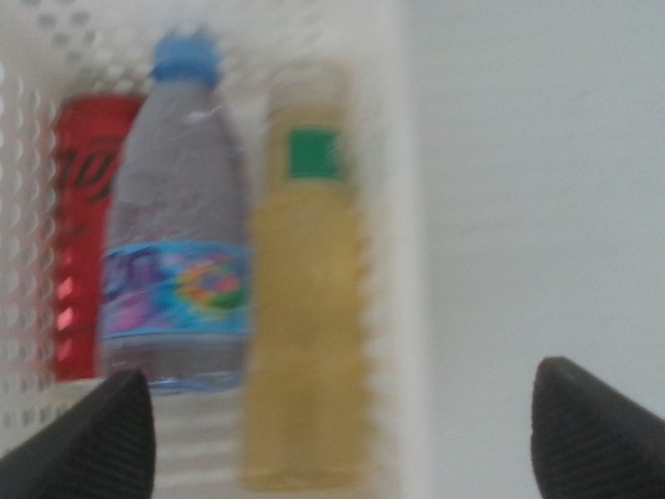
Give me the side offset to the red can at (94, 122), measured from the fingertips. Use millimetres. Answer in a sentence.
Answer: The lateral shift required before the jaws line up with the red can at (94, 122) is 122 millimetres left.
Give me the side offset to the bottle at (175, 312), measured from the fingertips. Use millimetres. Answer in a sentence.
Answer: The lateral shift required before the jaws line up with the bottle at (175, 312) is 65 millimetres left.
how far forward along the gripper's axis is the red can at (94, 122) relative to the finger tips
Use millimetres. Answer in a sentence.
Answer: To be level with the red can at (94, 122), the gripper must still advance 233 millimetres.
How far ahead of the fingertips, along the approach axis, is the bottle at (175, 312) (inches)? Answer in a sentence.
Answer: In the gripper's forward direction, the gap from the tips to the bottle at (175, 312) measures 5 inches.
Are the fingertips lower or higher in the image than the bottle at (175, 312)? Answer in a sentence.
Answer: In the image, the fingertips appear lower than the bottle at (175, 312).
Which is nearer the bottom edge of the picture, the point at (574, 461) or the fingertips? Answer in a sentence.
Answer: The point at (574, 461) is nearer the bottom of the picture than the fingertips.
